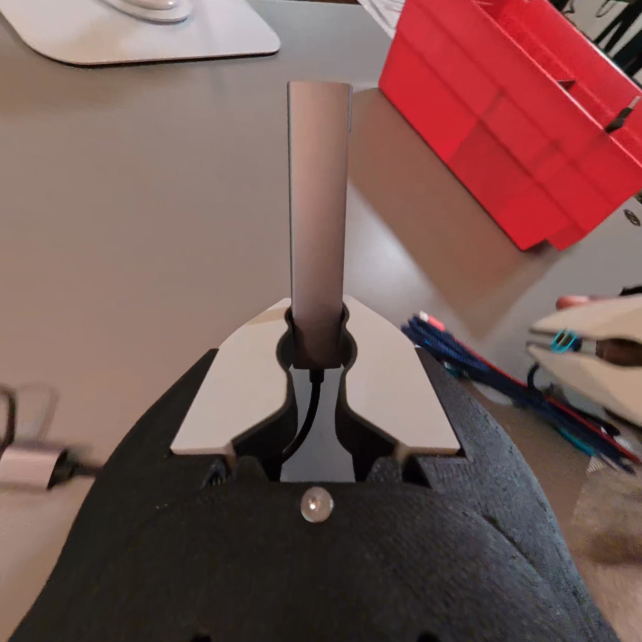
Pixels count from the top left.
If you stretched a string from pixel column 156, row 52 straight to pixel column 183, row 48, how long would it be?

2.6 centimetres

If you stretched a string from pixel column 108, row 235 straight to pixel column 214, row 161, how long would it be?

9.7 centimetres

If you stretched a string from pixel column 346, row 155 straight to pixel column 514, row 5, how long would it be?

48.2 centimetres

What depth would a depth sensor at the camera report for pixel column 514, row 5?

34.1 centimetres

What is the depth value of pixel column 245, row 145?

22.7 centimetres

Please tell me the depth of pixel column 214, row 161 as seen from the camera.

20.9 centimetres

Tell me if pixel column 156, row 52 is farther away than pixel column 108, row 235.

yes

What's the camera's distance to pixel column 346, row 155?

9.5 centimetres

